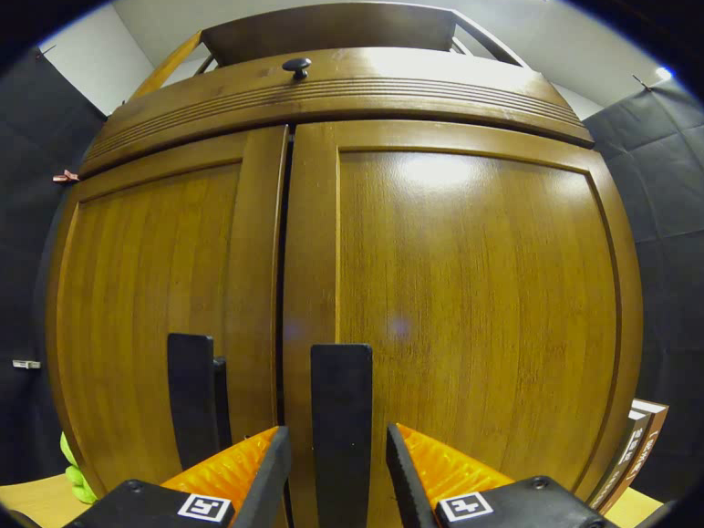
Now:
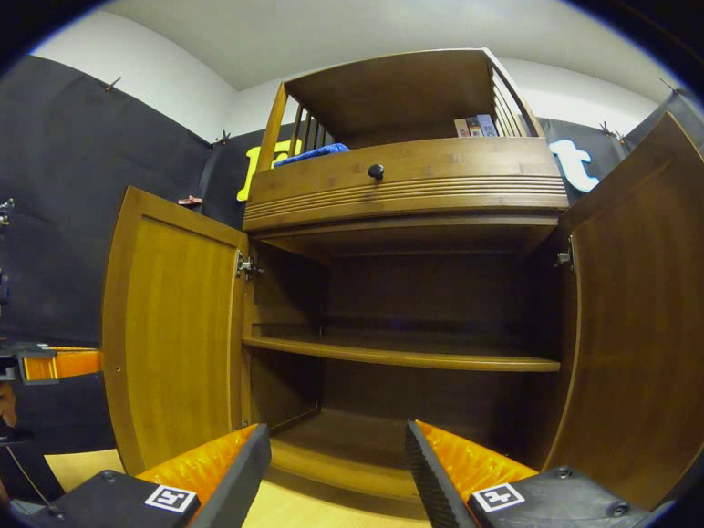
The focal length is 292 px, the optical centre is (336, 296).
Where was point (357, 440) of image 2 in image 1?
hidden
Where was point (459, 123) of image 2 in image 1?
hidden
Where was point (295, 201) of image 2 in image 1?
[161, 121]
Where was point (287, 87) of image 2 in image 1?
[203, 33]
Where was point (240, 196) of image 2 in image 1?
hidden
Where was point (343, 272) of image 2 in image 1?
hidden
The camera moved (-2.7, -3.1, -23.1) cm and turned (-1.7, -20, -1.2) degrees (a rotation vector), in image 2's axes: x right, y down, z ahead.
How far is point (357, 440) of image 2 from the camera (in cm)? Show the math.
In image 1: hidden, so can't triangulate
Depth by eye ≈ 65.2 cm
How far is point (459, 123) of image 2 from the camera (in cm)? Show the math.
In image 1: hidden, so can't triangulate
Depth by eye ≈ 60.8 cm
